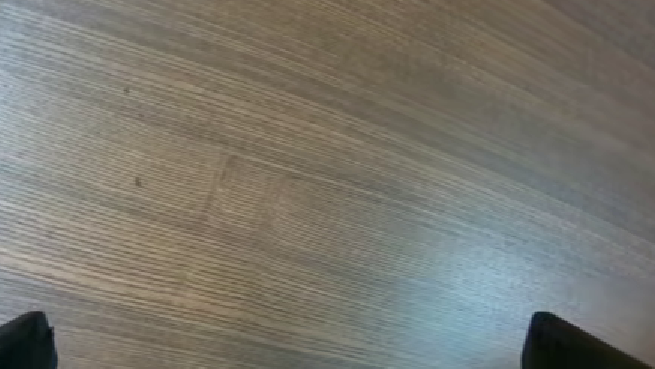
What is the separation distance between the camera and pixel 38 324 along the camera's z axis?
0.09m

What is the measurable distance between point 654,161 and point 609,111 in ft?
0.21

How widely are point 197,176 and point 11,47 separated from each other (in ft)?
0.40

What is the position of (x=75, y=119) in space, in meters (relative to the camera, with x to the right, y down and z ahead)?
(-0.139, -0.036, 0.257)

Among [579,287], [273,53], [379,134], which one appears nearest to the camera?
[273,53]

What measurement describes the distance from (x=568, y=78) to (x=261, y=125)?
24.2 cm

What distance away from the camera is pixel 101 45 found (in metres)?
0.26

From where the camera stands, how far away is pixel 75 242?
26.0 cm

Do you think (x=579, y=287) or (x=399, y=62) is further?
(x=579, y=287)

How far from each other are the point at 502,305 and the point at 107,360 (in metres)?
0.27

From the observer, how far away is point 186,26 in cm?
27.6

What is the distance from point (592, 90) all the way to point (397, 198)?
187mm

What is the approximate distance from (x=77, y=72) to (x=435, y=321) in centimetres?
27.7

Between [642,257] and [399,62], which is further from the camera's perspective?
[642,257]

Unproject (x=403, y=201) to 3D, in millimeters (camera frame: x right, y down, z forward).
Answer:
(51, 11, 332)

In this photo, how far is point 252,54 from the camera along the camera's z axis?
0.954ft

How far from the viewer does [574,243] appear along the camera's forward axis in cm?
38.6

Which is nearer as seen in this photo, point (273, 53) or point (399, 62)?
point (273, 53)

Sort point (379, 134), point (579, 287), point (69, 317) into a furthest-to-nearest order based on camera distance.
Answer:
point (579, 287)
point (379, 134)
point (69, 317)

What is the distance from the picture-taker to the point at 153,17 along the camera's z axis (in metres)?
0.27

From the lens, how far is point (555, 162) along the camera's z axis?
0.38m

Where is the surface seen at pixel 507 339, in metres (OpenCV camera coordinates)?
(0.130, 0.112, 0.367)

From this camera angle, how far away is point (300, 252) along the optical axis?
307 millimetres
